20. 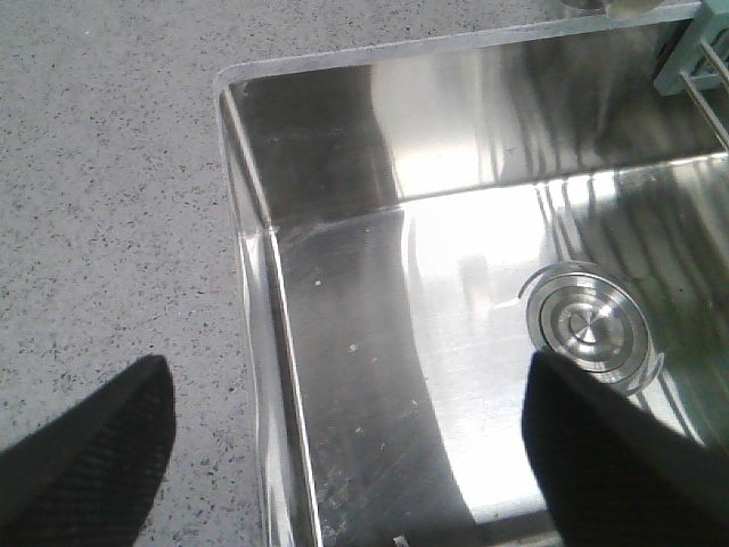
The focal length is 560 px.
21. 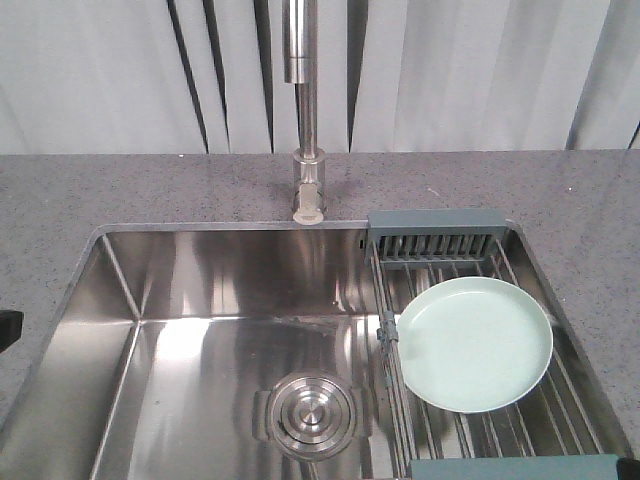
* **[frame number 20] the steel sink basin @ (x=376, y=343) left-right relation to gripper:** Right.
